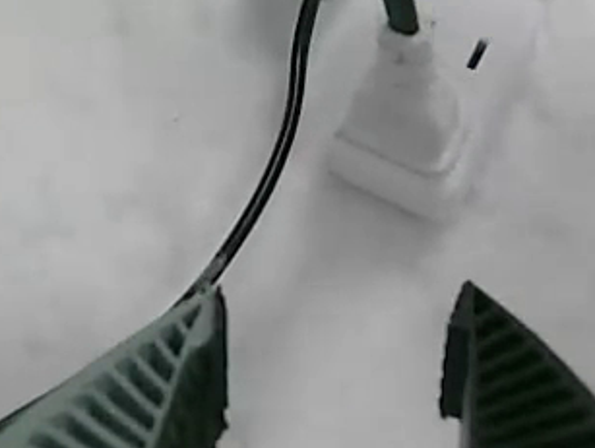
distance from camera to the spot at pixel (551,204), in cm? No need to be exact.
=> about 19cm
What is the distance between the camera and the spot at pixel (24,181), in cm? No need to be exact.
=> about 22cm
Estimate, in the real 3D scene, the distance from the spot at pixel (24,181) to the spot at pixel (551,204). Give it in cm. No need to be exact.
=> about 13cm
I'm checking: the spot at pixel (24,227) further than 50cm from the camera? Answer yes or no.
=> no
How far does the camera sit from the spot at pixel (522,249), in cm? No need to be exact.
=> about 19cm
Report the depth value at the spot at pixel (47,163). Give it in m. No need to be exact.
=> about 0.22m
